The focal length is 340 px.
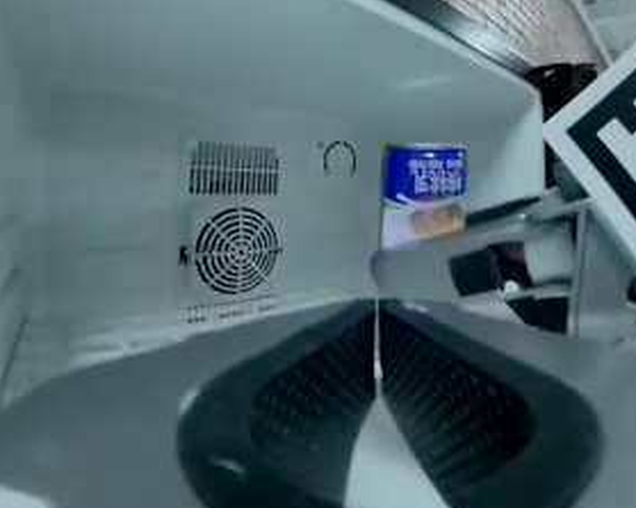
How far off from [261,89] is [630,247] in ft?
0.835

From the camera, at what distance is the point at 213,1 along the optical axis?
0.386 ft

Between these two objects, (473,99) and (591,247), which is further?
(473,99)

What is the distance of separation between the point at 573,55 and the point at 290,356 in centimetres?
252.4

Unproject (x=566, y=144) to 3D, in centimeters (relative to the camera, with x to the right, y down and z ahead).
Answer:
(8.7, -3.3, 9.8)

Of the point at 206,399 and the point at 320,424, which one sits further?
the point at 320,424

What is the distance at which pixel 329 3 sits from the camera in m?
0.117

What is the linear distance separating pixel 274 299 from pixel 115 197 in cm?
17.3

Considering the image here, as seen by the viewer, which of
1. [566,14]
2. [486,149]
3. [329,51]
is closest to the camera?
[329,51]

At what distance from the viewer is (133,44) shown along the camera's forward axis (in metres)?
0.159

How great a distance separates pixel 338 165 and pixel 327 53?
0.666 ft

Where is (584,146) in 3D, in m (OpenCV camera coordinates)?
(0.091, -0.031, 0.093)

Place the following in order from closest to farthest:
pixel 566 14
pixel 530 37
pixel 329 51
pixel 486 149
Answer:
pixel 329 51, pixel 486 149, pixel 530 37, pixel 566 14

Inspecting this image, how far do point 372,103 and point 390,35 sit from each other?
0.143 meters

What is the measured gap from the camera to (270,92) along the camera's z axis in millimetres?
257

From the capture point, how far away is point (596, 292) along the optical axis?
0.103 metres

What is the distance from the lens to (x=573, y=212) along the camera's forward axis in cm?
10.8

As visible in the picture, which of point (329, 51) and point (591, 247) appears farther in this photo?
point (329, 51)

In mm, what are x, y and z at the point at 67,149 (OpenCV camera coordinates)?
(-192, -65, 231)

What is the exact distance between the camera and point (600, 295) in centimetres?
10.2

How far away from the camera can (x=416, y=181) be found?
0.181 meters

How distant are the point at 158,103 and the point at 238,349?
24.5 centimetres

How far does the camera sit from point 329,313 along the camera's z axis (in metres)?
0.109
